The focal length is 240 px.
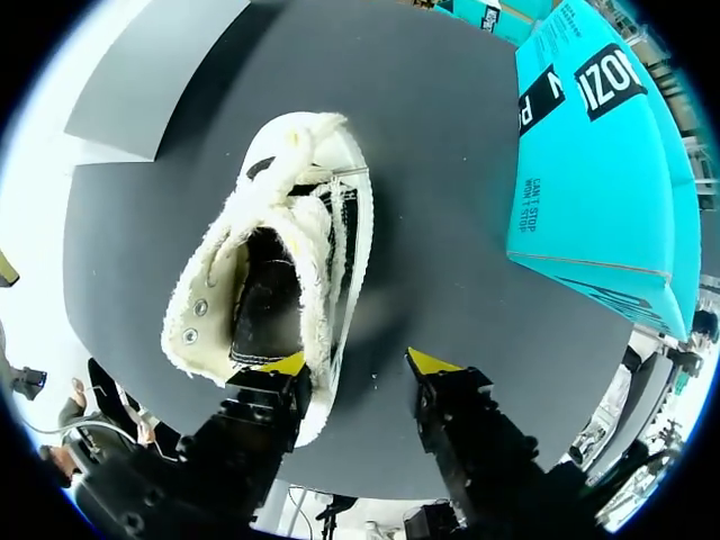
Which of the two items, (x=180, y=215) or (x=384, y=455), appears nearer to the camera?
(x=180, y=215)

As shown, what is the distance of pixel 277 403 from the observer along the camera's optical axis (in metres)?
0.07

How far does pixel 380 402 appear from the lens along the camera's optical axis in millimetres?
200

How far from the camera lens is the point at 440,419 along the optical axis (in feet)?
0.21

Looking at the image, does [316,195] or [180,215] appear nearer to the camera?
[316,195]

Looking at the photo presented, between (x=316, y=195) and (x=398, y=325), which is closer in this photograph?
(x=316, y=195)

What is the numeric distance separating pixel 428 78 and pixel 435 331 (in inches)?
9.36

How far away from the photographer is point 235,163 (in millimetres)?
176

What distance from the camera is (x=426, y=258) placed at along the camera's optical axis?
0.18 m

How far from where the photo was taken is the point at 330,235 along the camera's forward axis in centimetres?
12.0

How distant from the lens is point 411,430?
20.5 centimetres

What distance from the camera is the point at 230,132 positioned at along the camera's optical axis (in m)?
0.17

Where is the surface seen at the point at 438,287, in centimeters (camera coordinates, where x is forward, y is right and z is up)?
(18.8, 6.3, -1.6)

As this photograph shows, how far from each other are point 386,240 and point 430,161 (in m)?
0.08

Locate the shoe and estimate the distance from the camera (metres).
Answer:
(276, 271), 0.125 metres

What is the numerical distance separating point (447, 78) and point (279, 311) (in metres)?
0.25

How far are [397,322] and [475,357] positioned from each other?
0.09 metres

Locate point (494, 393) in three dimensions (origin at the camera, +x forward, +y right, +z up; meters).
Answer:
(0.201, 0.144, -0.135)
